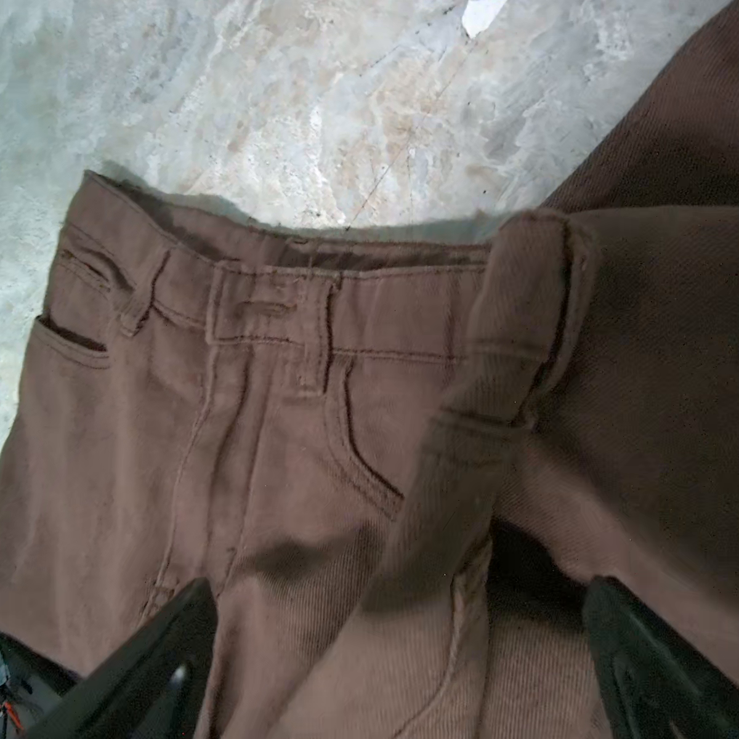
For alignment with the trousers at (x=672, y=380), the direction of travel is right.
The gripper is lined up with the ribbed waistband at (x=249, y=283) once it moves 0.069 m to the left and 0.031 m up.
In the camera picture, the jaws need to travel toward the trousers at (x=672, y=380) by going up.
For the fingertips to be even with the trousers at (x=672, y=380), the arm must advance 0.038 m.
